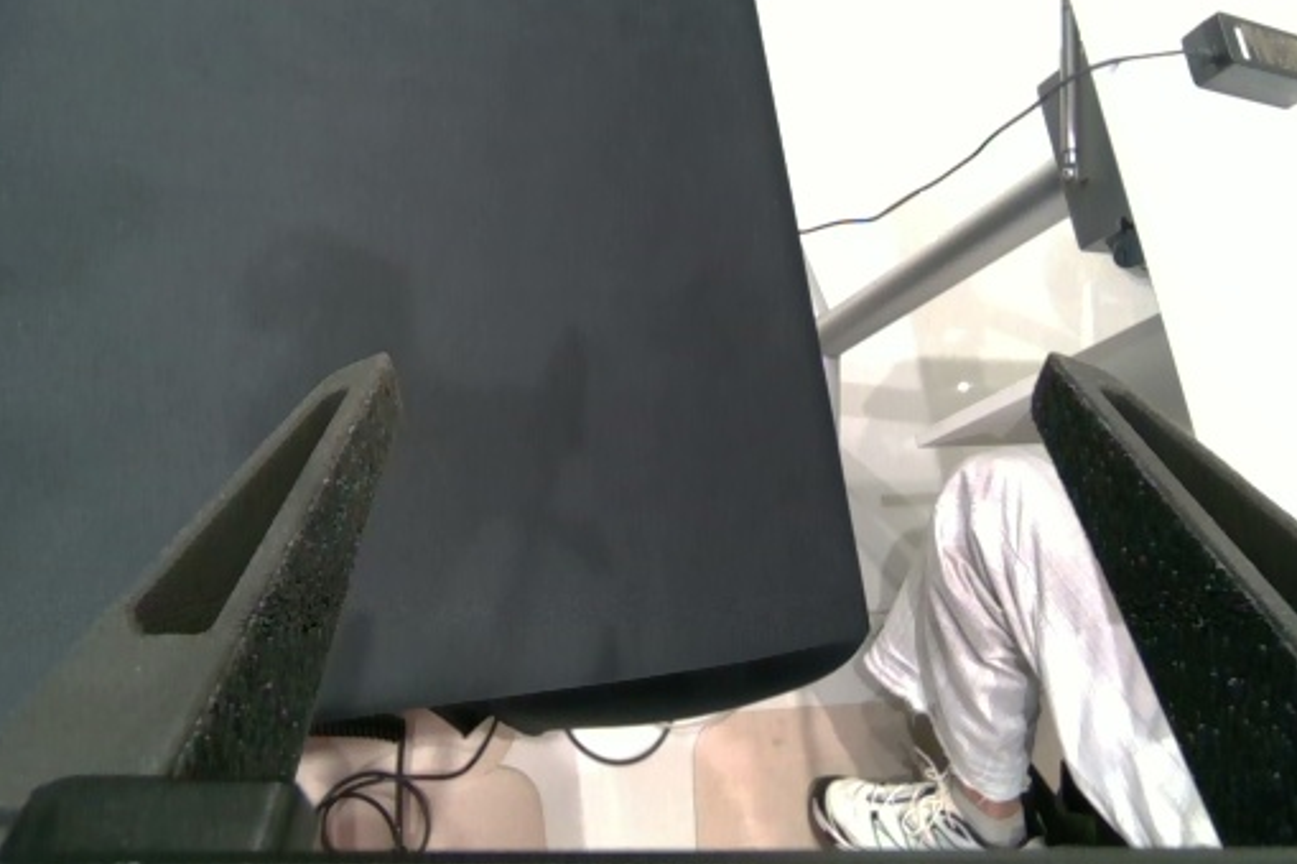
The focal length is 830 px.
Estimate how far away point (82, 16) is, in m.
0.339
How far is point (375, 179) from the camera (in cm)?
36.6
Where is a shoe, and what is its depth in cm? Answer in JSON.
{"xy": [870, 814], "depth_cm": 101.3}
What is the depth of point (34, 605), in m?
0.280
